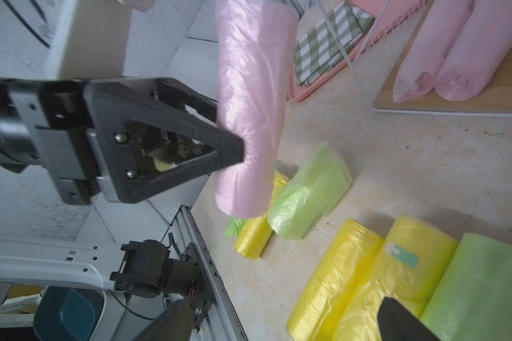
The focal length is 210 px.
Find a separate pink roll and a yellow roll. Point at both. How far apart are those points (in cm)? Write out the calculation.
Separate pink roll: at (257, 23), depth ~ 10.4 cm
Yellow roll: at (414, 256), depth ~ 16.7 cm
Difference across the image ~ 17.6 cm
Depth difference = 16.7 - 10.4 = 6.3 cm
Total distance = sqrt(difference across the image**2 + depth difference**2) = sqrt(17.6**2 + 6.3**2) = 18.7 cm
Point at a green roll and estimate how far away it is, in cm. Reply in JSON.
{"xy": [493, 282], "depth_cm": 13.3}
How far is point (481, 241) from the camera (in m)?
0.145
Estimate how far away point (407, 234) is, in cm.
17.6
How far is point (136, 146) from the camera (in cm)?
11.9
